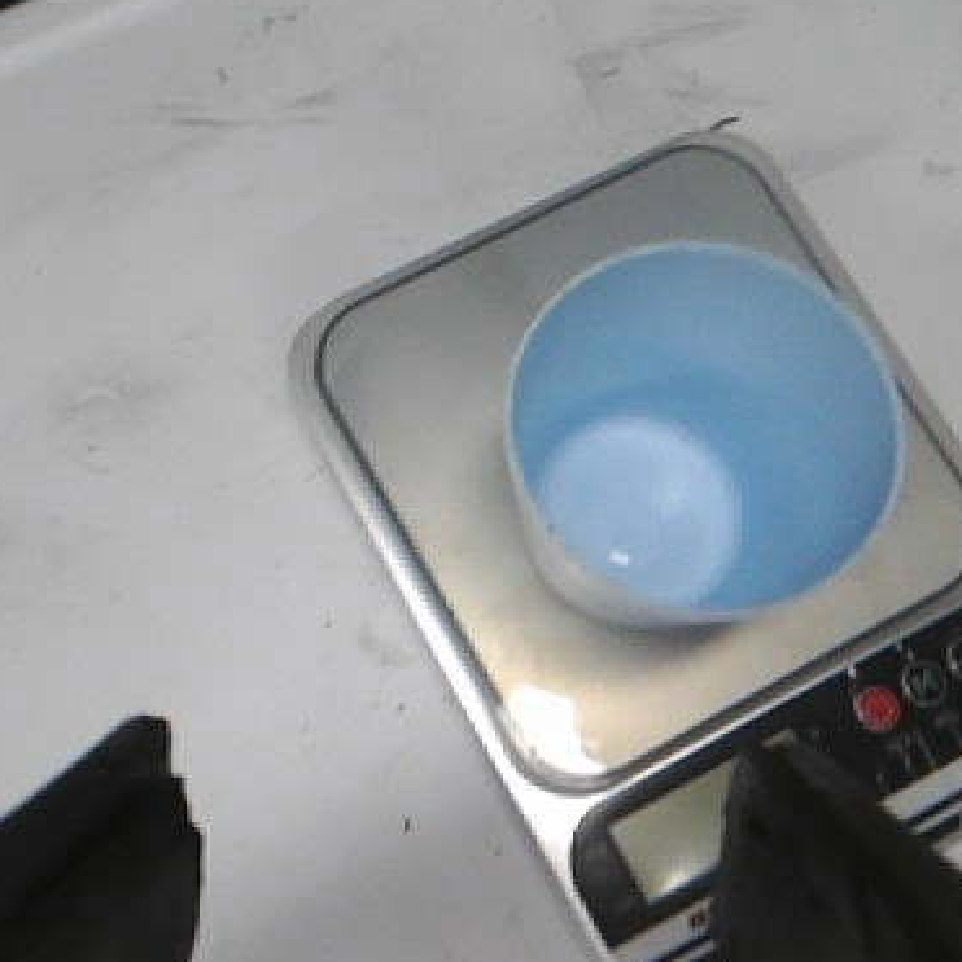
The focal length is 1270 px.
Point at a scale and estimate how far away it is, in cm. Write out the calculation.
Location: (916, 665)
Opposite edges: (446, 676), (937, 412)
Size in the image = sqrt((937 - 446)**2 + (676 - 412)**2) = 557 px
Real size ~ 14.5 cm
Distance = focal length * real size / size in the image = 1270 * 14.5 / 557 = 33.1 cm
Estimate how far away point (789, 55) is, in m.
0.399
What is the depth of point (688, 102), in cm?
39.3
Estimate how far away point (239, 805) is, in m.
0.335
